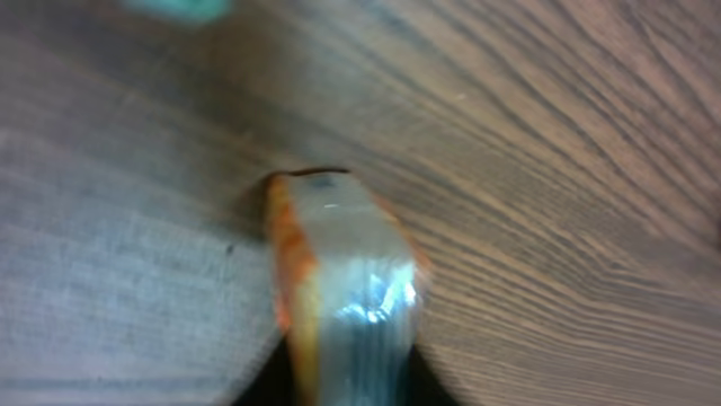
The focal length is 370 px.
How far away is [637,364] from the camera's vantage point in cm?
19.1

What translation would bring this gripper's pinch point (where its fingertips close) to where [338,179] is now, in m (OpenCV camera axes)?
(-0.005, -0.041, 0.009)

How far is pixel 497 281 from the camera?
0.14 meters

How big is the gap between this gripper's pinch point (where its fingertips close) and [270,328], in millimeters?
38

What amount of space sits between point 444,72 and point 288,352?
0.273 ft

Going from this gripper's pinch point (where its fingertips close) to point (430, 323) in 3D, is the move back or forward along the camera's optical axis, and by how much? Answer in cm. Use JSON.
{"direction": "forward", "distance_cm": 4.4}

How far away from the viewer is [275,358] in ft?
0.23

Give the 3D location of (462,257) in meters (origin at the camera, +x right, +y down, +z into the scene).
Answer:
(0.038, 0.020, 0.131)

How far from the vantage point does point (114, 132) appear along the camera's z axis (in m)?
0.09

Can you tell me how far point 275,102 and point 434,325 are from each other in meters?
0.10

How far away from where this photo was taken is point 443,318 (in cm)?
13.9

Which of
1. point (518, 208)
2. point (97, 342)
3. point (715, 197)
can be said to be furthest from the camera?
point (715, 197)

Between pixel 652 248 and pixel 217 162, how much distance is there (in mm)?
181

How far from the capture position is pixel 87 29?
0.08 m

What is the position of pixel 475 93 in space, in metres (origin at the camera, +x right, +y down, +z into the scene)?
(0.035, -0.032, 0.109)

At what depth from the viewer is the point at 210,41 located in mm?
85

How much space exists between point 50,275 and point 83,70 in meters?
0.05

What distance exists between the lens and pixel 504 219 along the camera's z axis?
130mm

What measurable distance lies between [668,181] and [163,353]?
0.20 m

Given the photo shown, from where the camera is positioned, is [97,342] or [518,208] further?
[518,208]

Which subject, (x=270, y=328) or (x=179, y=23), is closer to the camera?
(x=179, y=23)

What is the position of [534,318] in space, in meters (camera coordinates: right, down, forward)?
(0.075, 0.050, 0.154)

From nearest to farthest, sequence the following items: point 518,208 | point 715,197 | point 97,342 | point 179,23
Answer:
1. point 179,23
2. point 97,342
3. point 518,208
4. point 715,197

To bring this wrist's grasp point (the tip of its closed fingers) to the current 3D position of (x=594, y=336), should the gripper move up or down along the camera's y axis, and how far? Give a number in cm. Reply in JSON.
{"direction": "down", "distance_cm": 2.9}

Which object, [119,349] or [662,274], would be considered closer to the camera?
[119,349]

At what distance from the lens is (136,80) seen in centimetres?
8.4

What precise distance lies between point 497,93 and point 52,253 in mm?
131
